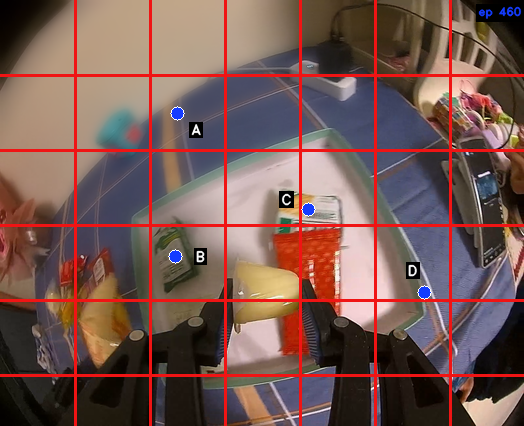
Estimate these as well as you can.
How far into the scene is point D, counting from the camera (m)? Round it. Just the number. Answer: 0.16
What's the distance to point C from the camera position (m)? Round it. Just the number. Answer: 0.18
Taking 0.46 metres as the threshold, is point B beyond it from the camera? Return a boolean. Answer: False
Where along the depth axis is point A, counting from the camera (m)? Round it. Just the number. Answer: 0.33
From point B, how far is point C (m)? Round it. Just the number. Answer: 0.15
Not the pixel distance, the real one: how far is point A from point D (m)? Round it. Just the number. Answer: 0.49
